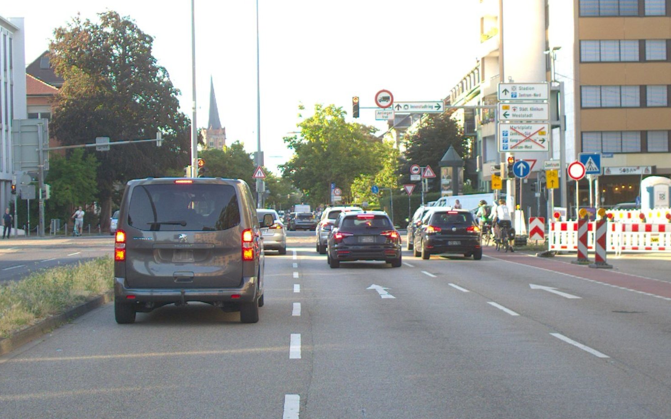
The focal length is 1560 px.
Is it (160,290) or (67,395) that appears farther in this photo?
(160,290)

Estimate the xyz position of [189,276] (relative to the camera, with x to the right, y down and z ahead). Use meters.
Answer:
(-1.80, 0.83, 19.15)

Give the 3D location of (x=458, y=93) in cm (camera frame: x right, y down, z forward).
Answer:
(464, -436, 5901)

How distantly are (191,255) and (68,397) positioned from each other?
21.6ft

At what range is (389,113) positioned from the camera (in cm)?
5871

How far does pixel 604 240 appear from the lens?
4129cm

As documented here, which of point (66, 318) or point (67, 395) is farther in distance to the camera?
point (66, 318)

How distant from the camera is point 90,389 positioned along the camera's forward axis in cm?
1309

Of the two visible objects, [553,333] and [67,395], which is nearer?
[67,395]

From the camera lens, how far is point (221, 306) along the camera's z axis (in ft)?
65.2

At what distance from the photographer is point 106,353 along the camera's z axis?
16.4 meters

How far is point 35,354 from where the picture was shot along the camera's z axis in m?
16.1

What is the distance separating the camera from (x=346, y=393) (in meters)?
12.9

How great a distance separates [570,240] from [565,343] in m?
31.6

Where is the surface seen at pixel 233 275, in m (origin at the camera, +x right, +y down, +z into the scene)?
(-1.26, 0.81, 19.17)

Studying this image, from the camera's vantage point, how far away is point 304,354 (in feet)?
53.5

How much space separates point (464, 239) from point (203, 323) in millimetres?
24821

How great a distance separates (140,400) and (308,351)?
14.0 feet

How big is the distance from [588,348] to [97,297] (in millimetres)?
8659

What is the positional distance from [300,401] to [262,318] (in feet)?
23.9

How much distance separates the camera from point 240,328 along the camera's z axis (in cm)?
1965
